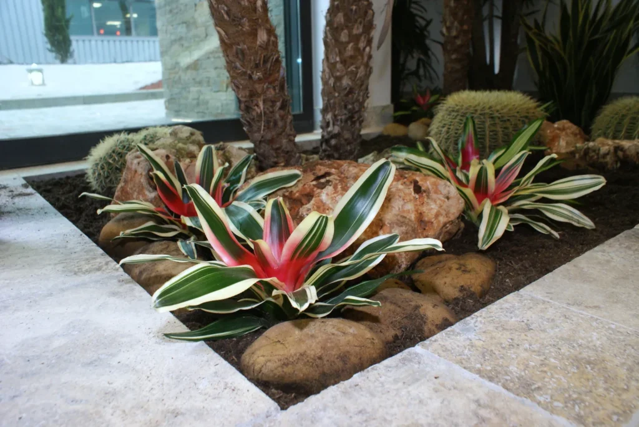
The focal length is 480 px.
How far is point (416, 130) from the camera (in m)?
3.798
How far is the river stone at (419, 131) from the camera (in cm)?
387.0
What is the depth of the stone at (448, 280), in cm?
99.5
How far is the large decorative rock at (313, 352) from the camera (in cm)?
72.9
